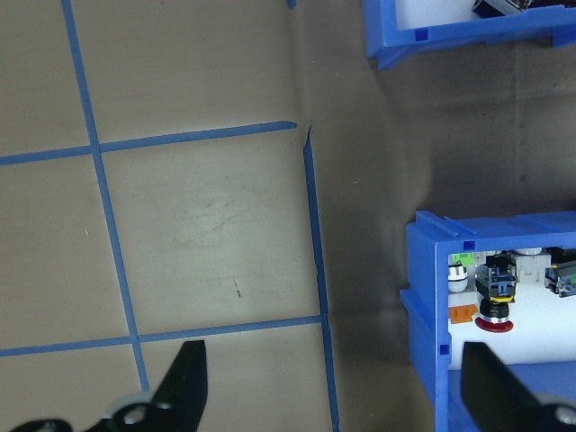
The camera's distance to the button box at column 427, row 297 comes out to 39.0 cm.
Relative to the camera, the spot at column 44, row 70 sits at a depth of 42.4 cm.
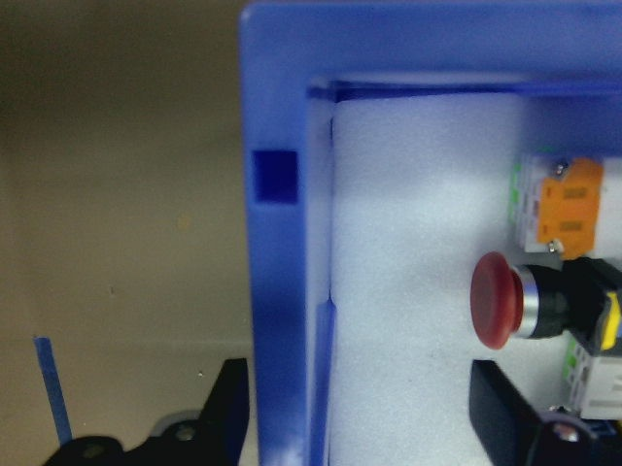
The camera's distance to the red mushroom button at column 495, row 302 comes out to 17.1 cm.
Relative to the camera, the orange switch at column 569, row 200 sits at a depth of 15.9 cm.
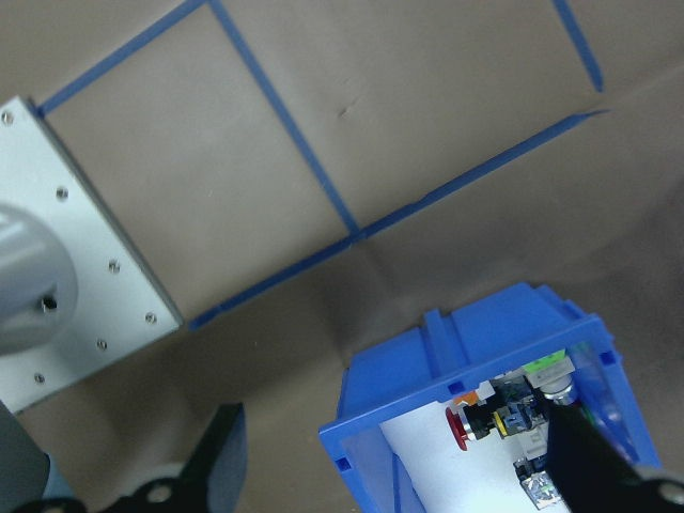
The camera's distance to the spot at column 233, row 468 comes out to 13.0 cm.
Relative to the camera, the spot at column 123, row 75 sits at a depth of 40.1 cm.
